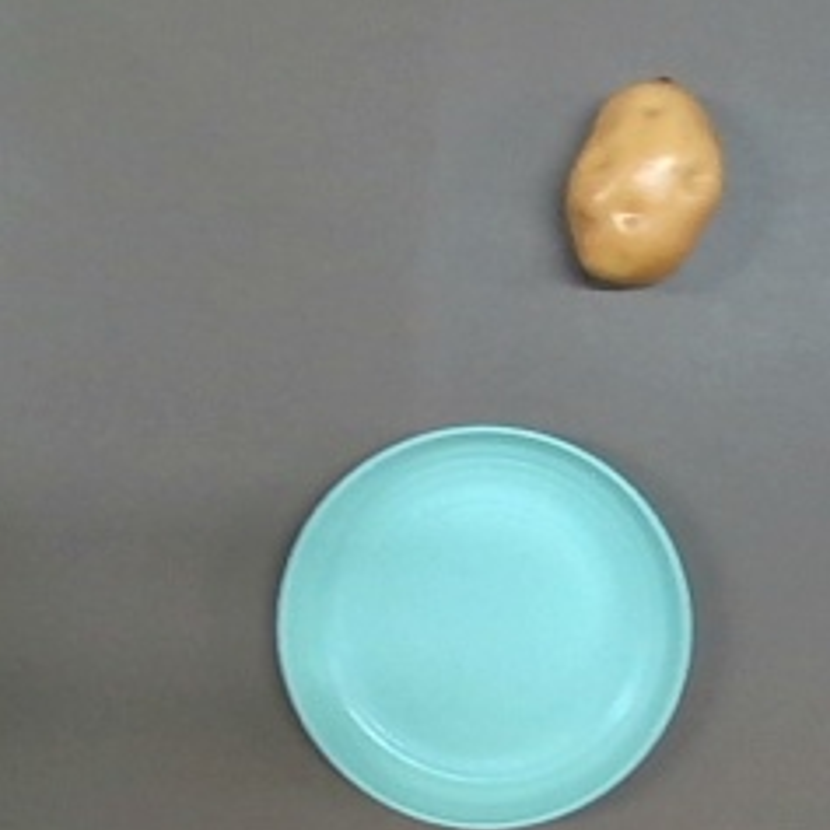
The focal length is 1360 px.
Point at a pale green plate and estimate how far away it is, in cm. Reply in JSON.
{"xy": [485, 621], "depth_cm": 66.5}
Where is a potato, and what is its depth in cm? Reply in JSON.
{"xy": [642, 187], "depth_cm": 59.8}
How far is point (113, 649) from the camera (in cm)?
67.5
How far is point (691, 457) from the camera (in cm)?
66.6
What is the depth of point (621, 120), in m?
0.603
